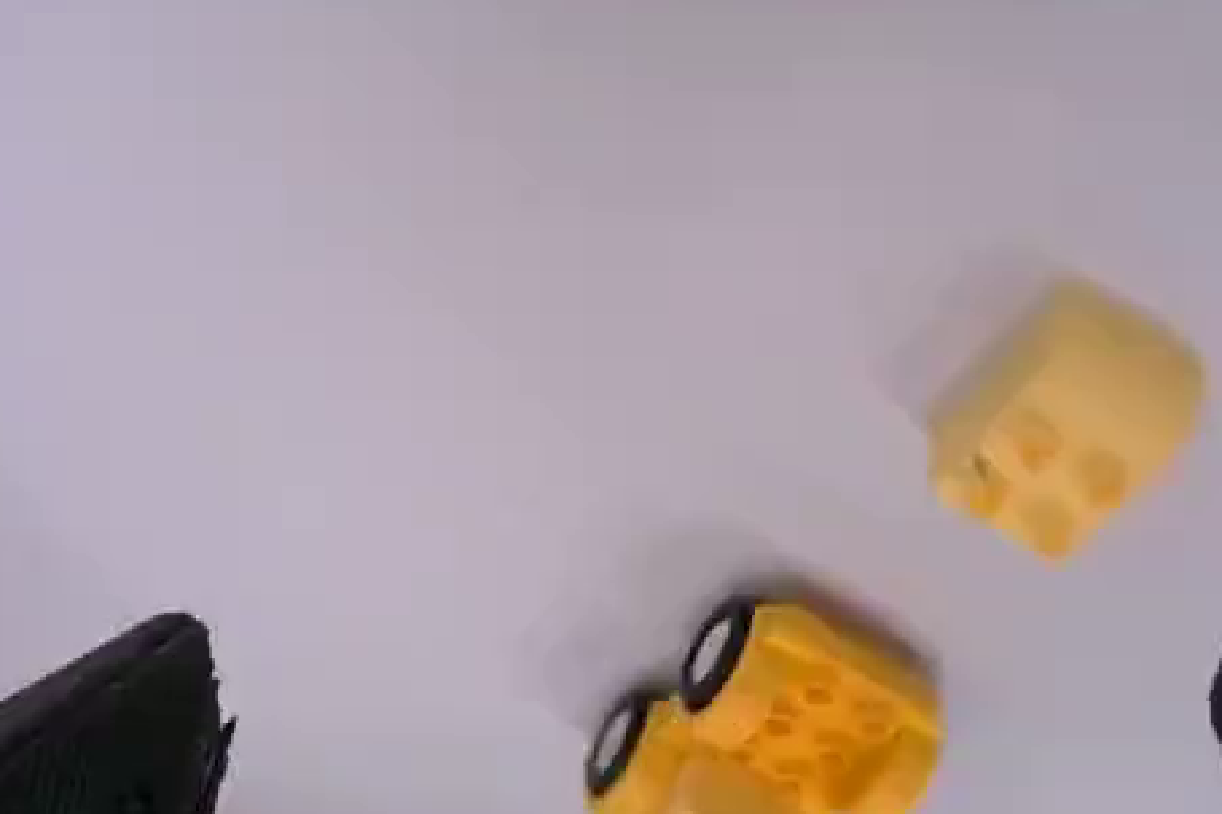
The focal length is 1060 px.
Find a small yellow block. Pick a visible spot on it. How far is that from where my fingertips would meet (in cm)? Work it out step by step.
Where the fingertips would meet: pixel (722, 669), depth: about 9.5 cm
Small yellow block: pixel (1083, 404), depth: about 19.1 cm
Forward = object depth - fingertip depth = 19.1 - 9.5 = 9.6 cm
Right of the fingertips: about 6.6 cm
Down from the fingertips: about -1.3 cm
Distance = sqrt(forward^2 + right^2 + down^2) = sqrt(9.6^2 + 6.6^2 + (-1.3)^2) = 11.7 cm
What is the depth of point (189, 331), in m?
0.242
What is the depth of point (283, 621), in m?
0.291
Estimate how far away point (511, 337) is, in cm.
22.9
